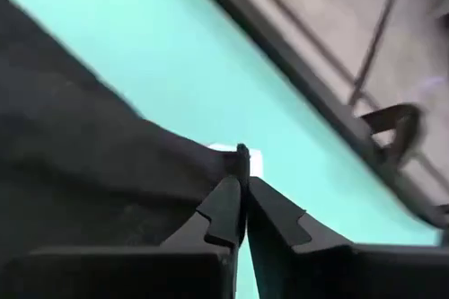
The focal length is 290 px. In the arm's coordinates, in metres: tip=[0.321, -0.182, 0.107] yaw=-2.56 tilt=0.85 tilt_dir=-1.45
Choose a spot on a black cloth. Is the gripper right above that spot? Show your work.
Black cloth: pixel (53, 171)
Where the gripper would land: (164, 215)
Error right in the image ≈ -0.066 m
Error up in the image ≈ 0.017 m
Image right, in the arm's axes = (cos(yaw), sin(yaw)) = (cos(-2.56), sin(-2.56)) = (-0.836, -0.549)
Image up, in the arm's axes = (-sin(yaw), cos(yaw)) = (0.549, -0.836)
Move = error right × image right + error up × image up = -0.066 × (-0.836, -0.549) + 0.017 × (0.549, -0.836) = (0.065, 0.022) m
Goal = tip + move = (0.321, -0.182) + (0.065, 0.022) = (0.386, -0.160) m
Length of the move = √(0.065² + 0.022²) = 0.069 m
Lined up (within 0.02 m)? 0.069 ≥ 0.02, so no
